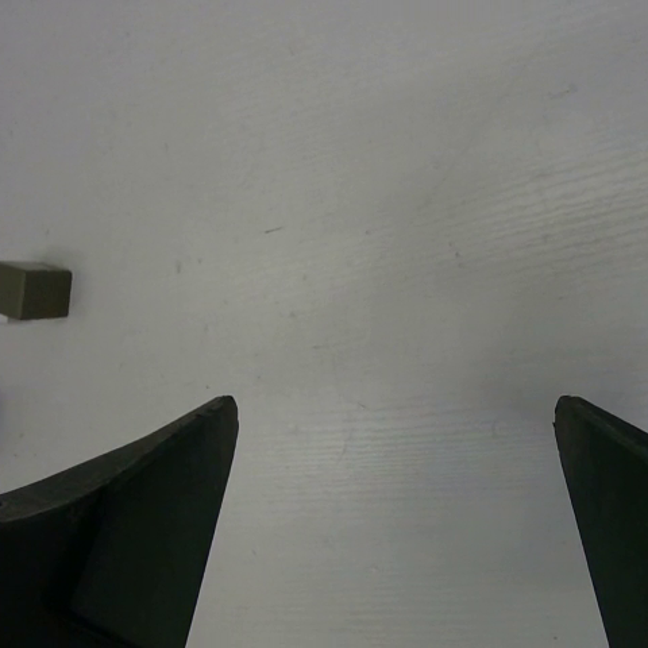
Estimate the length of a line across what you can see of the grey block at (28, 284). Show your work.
Actual size ~ 3.3 cm
Endpoints: (27, 319), (30, 261)
Apparent size = sqrt((30 - 27)**2 + (319 - 261)**2) = 58 px
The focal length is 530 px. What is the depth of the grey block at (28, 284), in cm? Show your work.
Distance from the camera = focal length * actual size / apparent size = 530 * 3.3 / 58 = 30.2 cm
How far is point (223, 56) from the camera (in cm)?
26.6
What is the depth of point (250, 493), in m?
0.282
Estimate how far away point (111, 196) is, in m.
0.298
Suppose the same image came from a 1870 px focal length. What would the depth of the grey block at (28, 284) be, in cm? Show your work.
Distance from the camera = focal length * actual size / apparent size = 1870 * 3.3 / 58 = 106.4 cm
